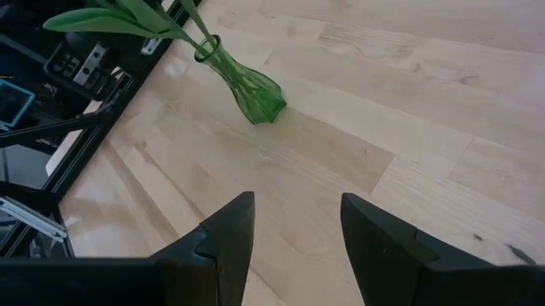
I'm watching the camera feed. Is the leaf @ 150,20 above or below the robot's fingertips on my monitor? The leaf @ 150,20 appears above the robot's fingertips in the photo.
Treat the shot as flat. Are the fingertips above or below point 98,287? The fingertips appear above point 98,287 in the shot.
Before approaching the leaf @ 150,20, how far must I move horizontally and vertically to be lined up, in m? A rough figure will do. For the TCP to aim directly at the leaf @ 150,20, the required in-plane correction is 0.13 m to the left and 0.08 m up.
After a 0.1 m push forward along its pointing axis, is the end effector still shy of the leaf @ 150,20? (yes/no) Yes
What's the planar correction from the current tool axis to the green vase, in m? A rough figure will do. The alignment correction needed for the green vase in the gripper frame is 0.03 m to the left and 0.01 m up.
